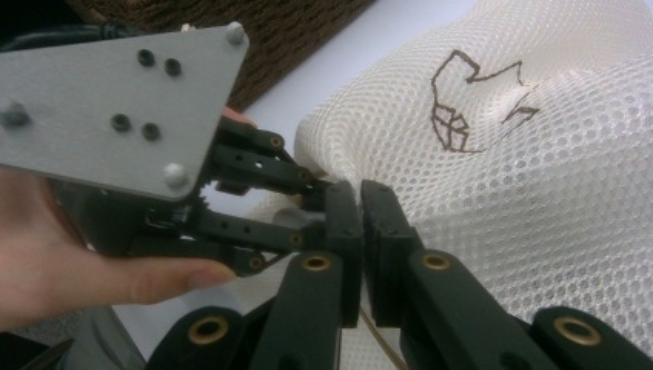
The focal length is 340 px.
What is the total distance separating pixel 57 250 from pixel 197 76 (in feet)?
0.217

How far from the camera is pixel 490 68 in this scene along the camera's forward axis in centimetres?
17.7

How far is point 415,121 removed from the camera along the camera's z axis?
0.533 feet

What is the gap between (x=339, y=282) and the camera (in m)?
0.077

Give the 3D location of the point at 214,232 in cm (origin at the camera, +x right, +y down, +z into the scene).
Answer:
(-4.2, 1.8, 12.6)

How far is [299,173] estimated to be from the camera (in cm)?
17.7

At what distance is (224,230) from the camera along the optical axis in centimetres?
12.7

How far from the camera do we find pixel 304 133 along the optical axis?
165 millimetres

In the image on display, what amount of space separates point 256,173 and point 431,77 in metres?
0.100

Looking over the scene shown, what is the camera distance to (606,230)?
0.430 ft

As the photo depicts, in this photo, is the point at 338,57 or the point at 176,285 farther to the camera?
the point at 338,57

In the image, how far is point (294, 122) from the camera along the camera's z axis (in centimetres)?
31.0

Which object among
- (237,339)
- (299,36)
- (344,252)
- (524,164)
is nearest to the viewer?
(237,339)

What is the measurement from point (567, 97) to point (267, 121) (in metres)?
0.238

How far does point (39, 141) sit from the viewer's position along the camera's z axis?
6.4 cm

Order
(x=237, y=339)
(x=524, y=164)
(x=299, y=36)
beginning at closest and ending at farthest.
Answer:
(x=237, y=339), (x=524, y=164), (x=299, y=36)

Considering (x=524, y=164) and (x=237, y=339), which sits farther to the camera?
(x=524, y=164)

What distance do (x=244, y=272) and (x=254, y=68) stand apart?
0.726 feet

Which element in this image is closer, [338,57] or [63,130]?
[63,130]

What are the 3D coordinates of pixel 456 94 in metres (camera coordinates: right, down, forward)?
(0.066, -0.046, 0.169)

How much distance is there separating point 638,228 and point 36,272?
205 millimetres

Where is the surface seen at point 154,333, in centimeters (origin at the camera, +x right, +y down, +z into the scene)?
(-11.9, 10.4, 23.2)
